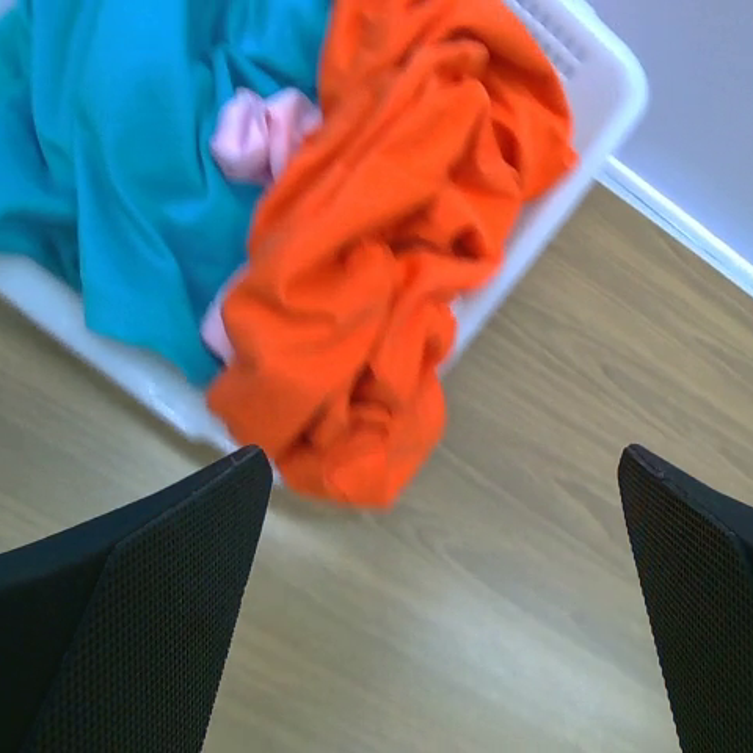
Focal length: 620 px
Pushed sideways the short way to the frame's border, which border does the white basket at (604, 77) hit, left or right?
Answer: right
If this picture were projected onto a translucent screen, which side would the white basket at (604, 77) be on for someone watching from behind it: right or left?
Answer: left
